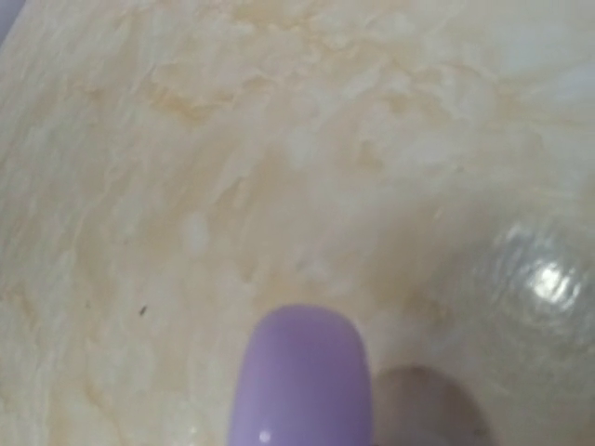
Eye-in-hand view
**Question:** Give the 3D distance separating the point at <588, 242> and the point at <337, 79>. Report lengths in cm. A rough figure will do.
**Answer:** Approximately 9 cm

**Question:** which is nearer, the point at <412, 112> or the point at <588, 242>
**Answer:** The point at <588, 242>

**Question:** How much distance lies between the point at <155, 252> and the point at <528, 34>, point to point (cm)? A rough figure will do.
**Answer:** Approximately 15 cm

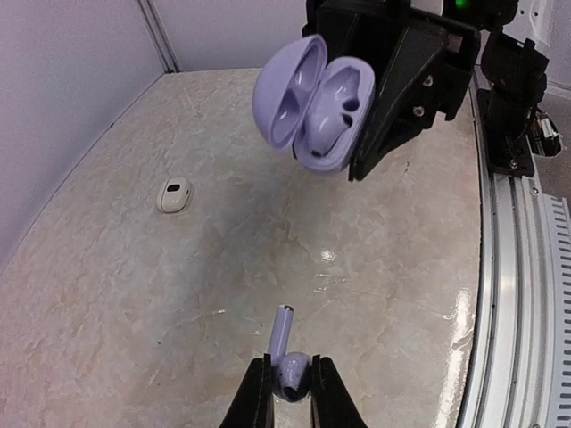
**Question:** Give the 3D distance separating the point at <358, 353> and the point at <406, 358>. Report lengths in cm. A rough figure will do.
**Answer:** Approximately 4 cm

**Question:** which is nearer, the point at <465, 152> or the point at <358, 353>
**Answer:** The point at <358, 353>

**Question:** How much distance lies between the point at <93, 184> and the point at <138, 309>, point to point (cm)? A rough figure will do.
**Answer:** Approximately 30 cm

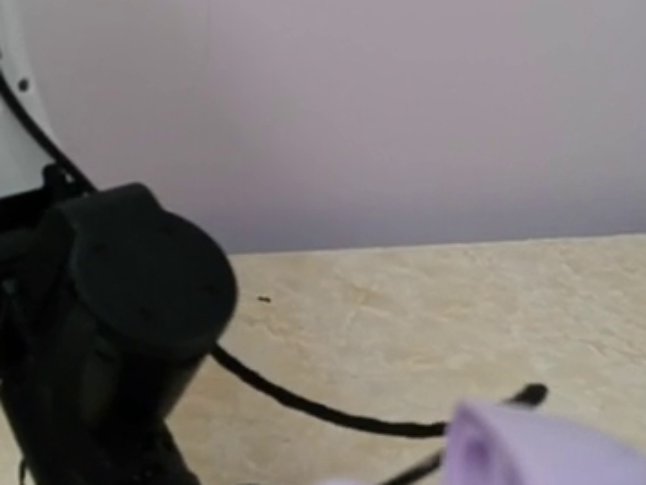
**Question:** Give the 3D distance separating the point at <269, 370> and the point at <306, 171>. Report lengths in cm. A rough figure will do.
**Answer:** Approximately 26 cm

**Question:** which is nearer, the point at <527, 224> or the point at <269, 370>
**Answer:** The point at <269, 370>

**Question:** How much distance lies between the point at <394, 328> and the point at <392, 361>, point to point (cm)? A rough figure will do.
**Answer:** Approximately 5 cm

